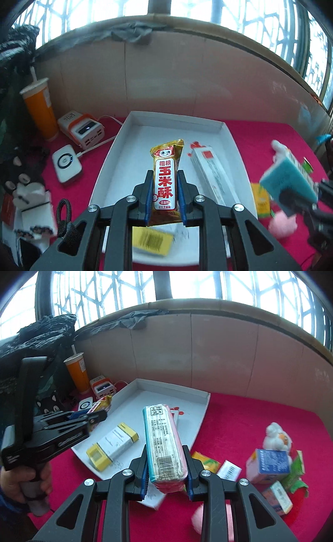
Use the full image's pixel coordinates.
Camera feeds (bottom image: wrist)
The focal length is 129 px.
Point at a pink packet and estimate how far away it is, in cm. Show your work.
Location: (163, 446)
Edge pixels: (147, 450), (182, 446)
Apparent span = sqrt((182 - 147)^2 + (450 - 446)^2) = 35 px
Actual span ≈ 2.6 cm
Depth = focal length * actual span / apparent span = 129 * 2.6 / 35 = 9.6 cm
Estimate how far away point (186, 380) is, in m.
0.412
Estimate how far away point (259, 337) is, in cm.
23.8
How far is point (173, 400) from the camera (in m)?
0.378
